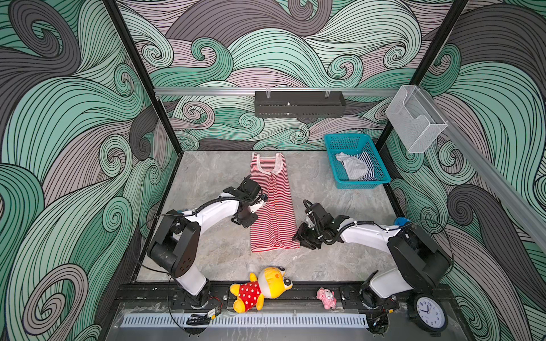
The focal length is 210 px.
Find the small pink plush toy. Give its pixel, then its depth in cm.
(328, 298), 71.7 cm
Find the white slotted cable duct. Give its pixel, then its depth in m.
(140, 320), 0.713 m
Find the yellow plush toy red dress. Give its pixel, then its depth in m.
(271, 283), 0.717 m
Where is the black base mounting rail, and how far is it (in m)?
(134, 299), 0.754 m
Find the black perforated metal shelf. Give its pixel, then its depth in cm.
(327, 103), 97.0 cm
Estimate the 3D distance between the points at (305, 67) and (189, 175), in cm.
79.1
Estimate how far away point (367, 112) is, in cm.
107.8
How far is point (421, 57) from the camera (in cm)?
86.2
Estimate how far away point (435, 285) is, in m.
0.427
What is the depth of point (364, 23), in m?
0.779
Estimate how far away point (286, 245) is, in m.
0.865
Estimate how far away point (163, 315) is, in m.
0.718
